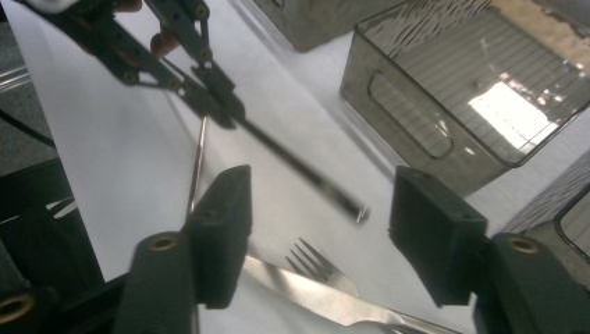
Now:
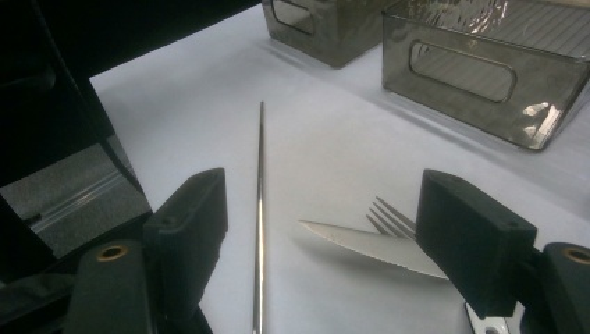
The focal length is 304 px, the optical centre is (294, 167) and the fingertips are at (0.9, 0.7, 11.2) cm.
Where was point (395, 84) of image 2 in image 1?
[351, 93]
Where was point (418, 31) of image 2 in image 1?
[382, 64]
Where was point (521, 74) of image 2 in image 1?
[457, 145]
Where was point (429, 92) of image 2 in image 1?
[379, 119]
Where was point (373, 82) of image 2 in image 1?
[332, 83]
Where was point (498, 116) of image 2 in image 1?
[432, 169]
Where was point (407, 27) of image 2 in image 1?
[373, 54]
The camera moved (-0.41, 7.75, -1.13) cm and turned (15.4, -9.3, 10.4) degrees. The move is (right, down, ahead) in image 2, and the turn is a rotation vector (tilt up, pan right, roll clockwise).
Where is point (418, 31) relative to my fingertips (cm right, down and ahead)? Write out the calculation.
Same point in image 1: (382, 64)
Lens distortion: small
Corrected for the turn = (382, 64) rotated by (-15.4, 9.3, -10.4) degrees = (418, 128)
Disparity in y = 128 - 31 = 97 px
Pixels from centre = 128 - 167 = -39 px
Depth = (focal length × move down - pixels from centre × move ahead) / disparity = (304 × 7.75 - (-39) × (-1.13)) / 97 = (2356 - 44.07) / 97 = 2311.93 / 97 = 23.8 cm
Right of the camera = (x - centre x) × depth / focal length = (418 - 294) × 23.8 / 304 = 9.7 cm
Down from the camera = (y - centre y) × depth / focal length = (31 - 167) × 23.8 / 304 = -10.6 cm
From the fingertips = (right, down, depth) - fingertips = (9.7, -10.6, 23.8) - (0.9, 0.7, 11.2) = (8.8, -11.3, 12.6) cm
Between the fingers? no
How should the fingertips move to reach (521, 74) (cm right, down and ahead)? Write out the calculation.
Same point in image 1: (457, 145)
Lens distortion: small
Corrected for the turn = (457, 145) rotated by (-15.4, 9.3, -10.4) degrees = (528, 192)
Disparity in y = 192 - 74 = 118 px
Pixels from centre = 192 - 167 = 25 px
Depth = (focal length × move down - pixels from centre × move ahead) / disparity = (304 × 7.75 - 25 × (-1.13)) / 118 = (2356 - (-28.25)) / 118 = 2384.25 / 118 = 20.2 cm
Right of the camera ≈ 15.2 cm
Down from the camera ≈ -6.3 cm
From the fingertips = (right, down, depth) - fingertips = (15.2, -6.3, 20.2) - (0.9, 0.7, 11.2) = (14.3, -7.0, 9.0) cm
Between the fingers? no
